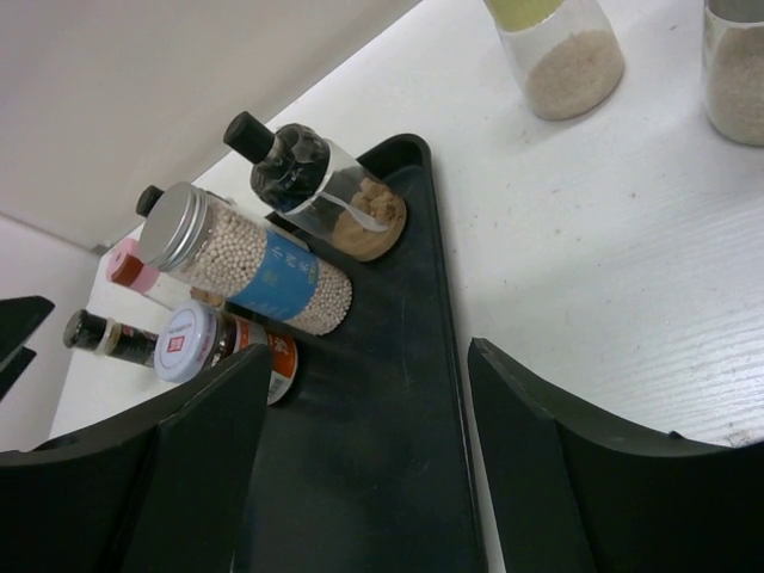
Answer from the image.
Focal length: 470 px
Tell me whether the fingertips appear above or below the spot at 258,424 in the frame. above
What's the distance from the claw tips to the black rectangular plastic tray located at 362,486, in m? 0.193
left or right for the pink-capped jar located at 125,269 left
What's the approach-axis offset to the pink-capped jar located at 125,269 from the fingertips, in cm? 21.6
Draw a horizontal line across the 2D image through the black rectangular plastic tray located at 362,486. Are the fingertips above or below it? above
